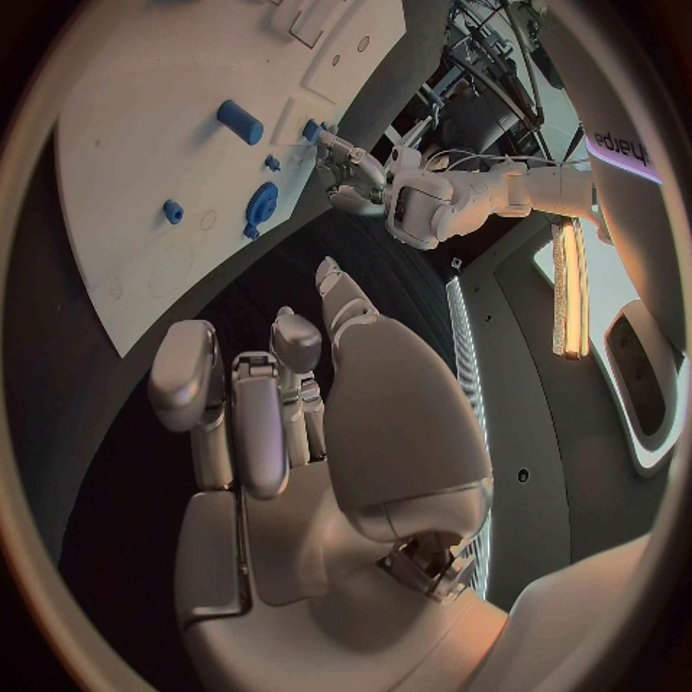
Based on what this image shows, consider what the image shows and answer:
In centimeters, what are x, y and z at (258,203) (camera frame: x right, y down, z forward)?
(-12.3, -16.2, 23.0)

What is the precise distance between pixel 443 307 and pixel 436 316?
0.517 meters

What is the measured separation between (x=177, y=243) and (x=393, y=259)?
1788 mm

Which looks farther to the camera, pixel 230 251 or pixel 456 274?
pixel 456 274

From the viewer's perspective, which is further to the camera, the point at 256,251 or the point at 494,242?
the point at 494,242

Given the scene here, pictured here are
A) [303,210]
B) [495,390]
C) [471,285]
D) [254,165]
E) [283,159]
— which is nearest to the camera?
[254,165]

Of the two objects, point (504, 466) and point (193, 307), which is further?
point (504, 466)

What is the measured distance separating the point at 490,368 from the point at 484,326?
21.66 inches

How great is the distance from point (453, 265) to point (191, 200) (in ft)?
11.901

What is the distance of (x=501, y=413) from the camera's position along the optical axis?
1462mm

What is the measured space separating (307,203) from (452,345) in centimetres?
240.8

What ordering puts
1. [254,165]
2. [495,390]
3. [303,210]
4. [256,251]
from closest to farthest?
[254,165]
[256,251]
[303,210]
[495,390]

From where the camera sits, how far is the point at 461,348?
224.9cm

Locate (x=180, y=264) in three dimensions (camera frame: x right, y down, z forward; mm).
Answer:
(-191, -76, 167)

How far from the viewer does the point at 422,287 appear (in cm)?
209.8

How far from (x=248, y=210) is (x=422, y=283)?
87.46 inches

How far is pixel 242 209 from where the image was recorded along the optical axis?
221mm

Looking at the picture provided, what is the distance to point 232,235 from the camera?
9.47 inches

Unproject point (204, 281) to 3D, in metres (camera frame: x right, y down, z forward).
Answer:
(-0.217, -0.080, 0.246)

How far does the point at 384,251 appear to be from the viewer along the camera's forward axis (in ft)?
5.403

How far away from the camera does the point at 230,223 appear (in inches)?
8.58

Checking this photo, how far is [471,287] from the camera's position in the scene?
8.647 ft

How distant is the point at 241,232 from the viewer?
25.8cm
